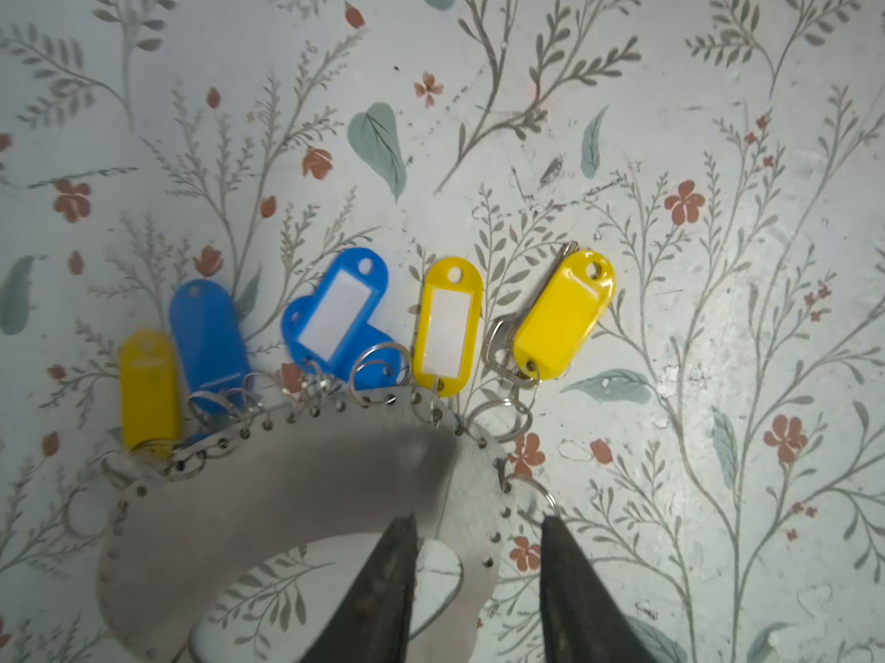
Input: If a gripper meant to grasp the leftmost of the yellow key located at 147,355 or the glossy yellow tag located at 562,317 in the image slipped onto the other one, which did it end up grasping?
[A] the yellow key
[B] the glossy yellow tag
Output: [B]
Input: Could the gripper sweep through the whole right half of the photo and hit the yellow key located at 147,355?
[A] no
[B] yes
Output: [A]
